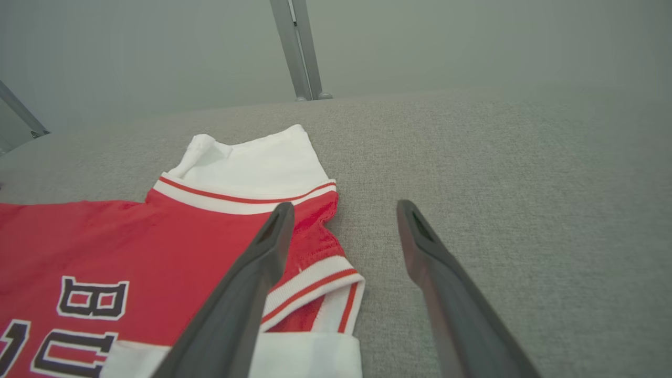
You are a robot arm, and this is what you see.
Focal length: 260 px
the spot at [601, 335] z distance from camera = 4.7 in
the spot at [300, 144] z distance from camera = 10.2 in
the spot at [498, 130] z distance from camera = 9.6 in
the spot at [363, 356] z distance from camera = 5.1 in
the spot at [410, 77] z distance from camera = 24.6 in
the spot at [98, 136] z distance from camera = 15.2 in
